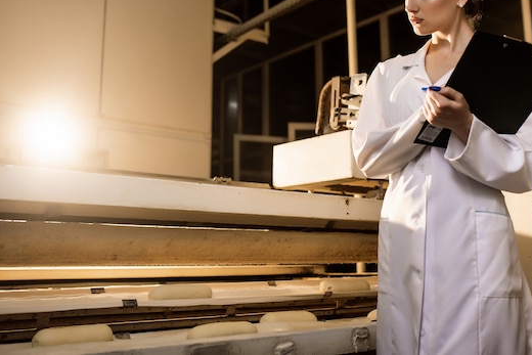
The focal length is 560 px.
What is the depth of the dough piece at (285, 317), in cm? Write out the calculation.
Endpoints: (260, 318), (317, 317)
Actual size: about 16.0 cm
Size in the image = sqrt((317 - 260)^2 + (318 - 317)^2) = 57 px
Depth = focal length * actual size / size in the image = 560 * 16.0 / 57 = 157.2 cm
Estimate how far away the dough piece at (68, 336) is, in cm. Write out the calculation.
Endpoints: (32, 338), (112, 332)
Actual size: about 17.8 cm
Size in the image = sqrt((112 - 32)^2 + (338 - 332)^2) = 80 px
Depth = focal length * actual size / size in the image = 560 * 17.8 / 80 = 124.6 cm
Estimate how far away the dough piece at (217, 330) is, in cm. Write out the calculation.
Endpoints: (188, 332), (255, 326)
Actual size: about 16.0 cm
Size in the image = sqrt((255 - 188)^2 + (332 - 326)^2) = 67 px
Depth = focal length * actual size / size in the image = 560 * 16.0 / 67 = 133.7 cm
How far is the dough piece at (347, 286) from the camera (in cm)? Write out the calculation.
Endpoints: (319, 286), (369, 284)
Actual size: about 17.0 cm
Size in the image = sqrt((369 - 319)^2 + (286 - 284)^2) = 50 px
Depth = focal length * actual size / size in the image = 560 * 17.0 / 50 = 190.4 cm
